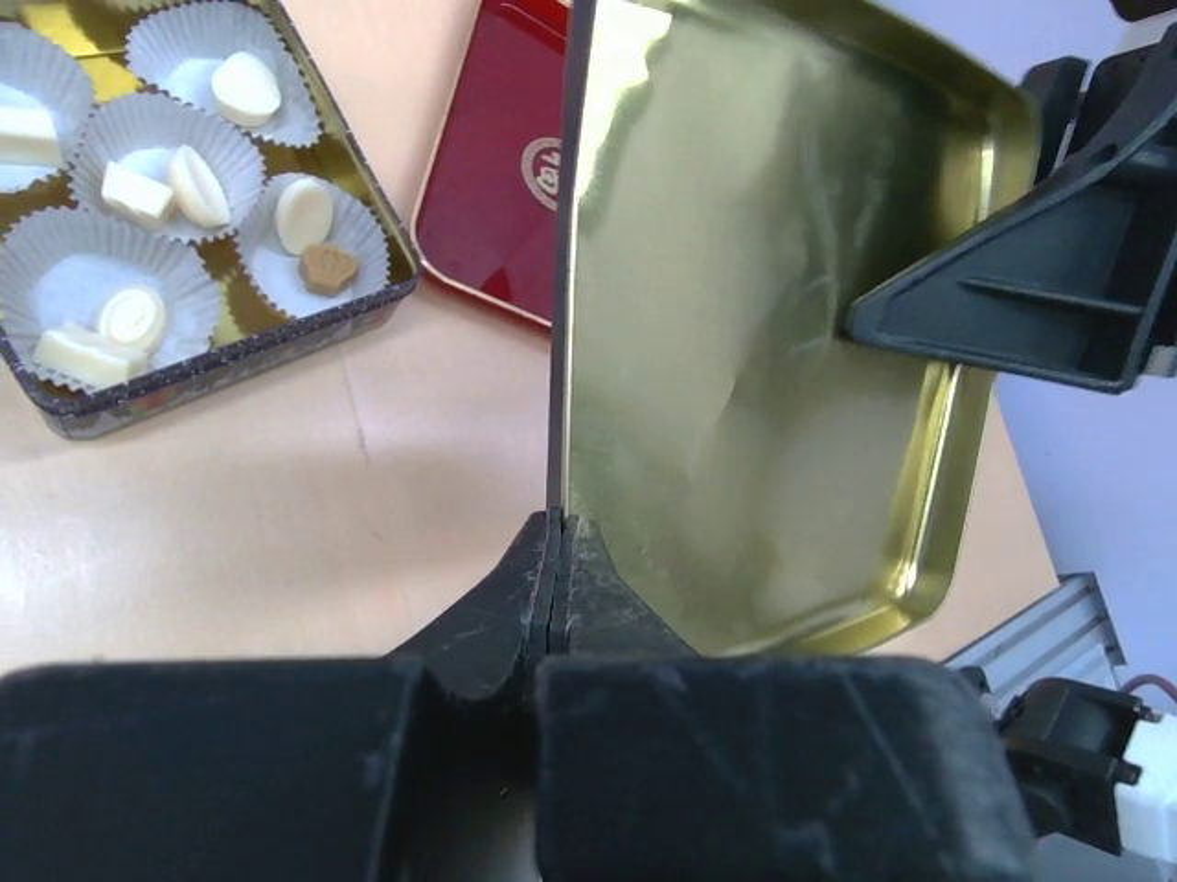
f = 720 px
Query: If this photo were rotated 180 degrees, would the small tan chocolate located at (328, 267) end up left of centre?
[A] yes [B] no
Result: B
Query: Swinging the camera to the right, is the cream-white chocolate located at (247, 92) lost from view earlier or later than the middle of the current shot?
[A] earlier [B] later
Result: A
